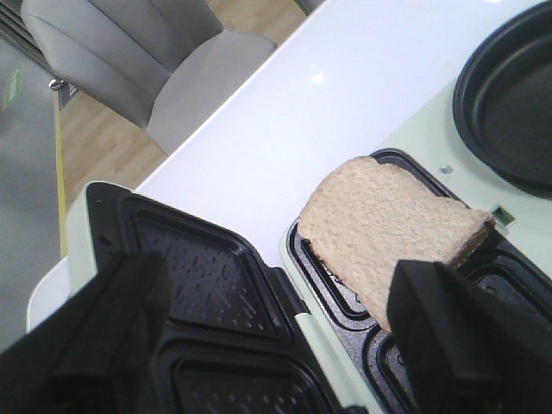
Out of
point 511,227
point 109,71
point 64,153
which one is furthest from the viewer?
point 64,153

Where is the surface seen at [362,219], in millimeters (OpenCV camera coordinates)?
(69, 25, 340)

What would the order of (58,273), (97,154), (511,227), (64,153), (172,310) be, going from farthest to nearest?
(64,153), (97,154), (58,273), (511,227), (172,310)

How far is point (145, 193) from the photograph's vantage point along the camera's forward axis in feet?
2.200

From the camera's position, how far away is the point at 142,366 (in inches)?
3.50

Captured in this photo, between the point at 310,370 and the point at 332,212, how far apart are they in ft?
0.416

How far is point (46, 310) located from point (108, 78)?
84.9 cm

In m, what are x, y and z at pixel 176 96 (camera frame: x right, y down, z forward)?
(-0.332, -0.303, 1.402)

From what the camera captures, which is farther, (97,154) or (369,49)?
(97,154)

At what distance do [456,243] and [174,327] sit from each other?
191 millimetres

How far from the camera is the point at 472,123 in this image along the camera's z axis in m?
0.330

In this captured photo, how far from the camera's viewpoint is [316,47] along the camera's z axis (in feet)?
1.987

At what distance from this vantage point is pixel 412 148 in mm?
363

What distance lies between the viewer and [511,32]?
342 millimetres

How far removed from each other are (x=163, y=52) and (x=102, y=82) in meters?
0.249

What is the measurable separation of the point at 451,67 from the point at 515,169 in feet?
0.665

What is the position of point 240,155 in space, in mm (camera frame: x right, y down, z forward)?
(-51, -45, 586)

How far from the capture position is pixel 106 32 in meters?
1.328

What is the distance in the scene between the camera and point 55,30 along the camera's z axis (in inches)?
48.75

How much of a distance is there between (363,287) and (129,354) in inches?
10.01

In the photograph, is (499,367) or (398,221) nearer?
(499,367)

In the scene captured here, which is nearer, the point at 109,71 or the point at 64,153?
the point at 109,71

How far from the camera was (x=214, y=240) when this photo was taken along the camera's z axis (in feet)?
1.135
